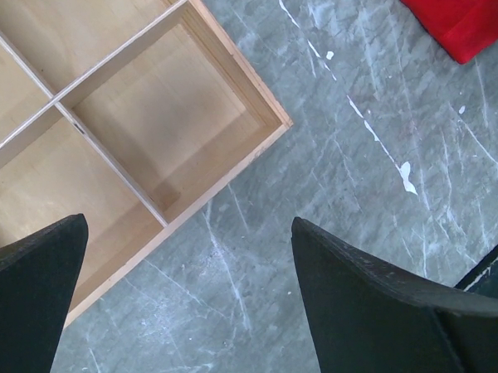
Where should a robot be, left or right of the red cloth at (466, 11), to push it away from the side edge of the picture it's nearest?
Answer:
Right.
Is it true that the part of the pale wooden compartment tray at (60, 98) is anywhere but the right half of the image?
Answer:
Yes.
To retreat from the red cloth at (466, 11), should a gripper at the image's centre head left or right in the picture?
Answer:
Left.
